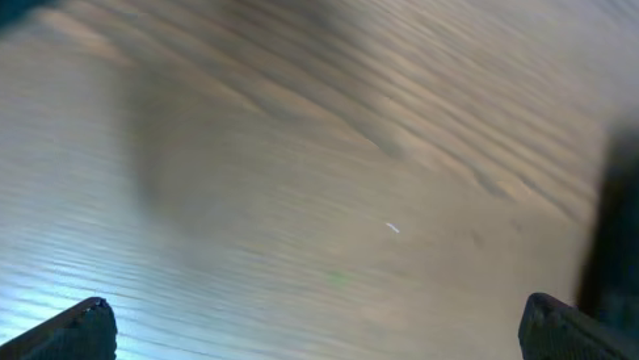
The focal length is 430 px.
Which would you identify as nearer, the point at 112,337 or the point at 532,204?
the point at 112,337

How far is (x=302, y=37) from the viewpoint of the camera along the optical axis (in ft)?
0.89

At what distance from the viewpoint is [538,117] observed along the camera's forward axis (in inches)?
13.58

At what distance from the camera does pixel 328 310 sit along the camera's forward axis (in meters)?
0.27

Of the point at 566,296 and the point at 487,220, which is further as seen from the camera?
the point at 566,296

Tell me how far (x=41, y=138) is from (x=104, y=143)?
30 mm

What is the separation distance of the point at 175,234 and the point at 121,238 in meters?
0.03

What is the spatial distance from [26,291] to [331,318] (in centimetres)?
17.0

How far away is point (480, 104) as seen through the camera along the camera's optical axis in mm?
323

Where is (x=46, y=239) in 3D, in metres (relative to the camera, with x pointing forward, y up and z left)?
(0.215, -0.031, 0.141)

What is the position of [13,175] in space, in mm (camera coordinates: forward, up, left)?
(210, 2, 155)

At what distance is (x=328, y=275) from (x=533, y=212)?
17.8cm

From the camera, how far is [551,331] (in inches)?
3.18

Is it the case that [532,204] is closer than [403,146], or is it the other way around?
[403,146]

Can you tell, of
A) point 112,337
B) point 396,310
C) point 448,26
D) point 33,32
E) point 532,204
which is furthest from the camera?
point 532,204

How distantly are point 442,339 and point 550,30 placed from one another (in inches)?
10.36

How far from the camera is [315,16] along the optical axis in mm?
275

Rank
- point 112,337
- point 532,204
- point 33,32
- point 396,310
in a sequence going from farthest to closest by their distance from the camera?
1. point 532,204
2. point 396,310
3. point 33,32
4. point 112,337

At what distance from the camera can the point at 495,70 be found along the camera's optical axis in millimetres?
330

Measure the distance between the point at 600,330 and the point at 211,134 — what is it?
213mm

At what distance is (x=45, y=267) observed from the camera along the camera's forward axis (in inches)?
8.46

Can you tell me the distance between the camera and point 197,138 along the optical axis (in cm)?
24.5

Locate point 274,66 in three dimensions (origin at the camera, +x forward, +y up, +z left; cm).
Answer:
(26.4, 7.1, 2.8)
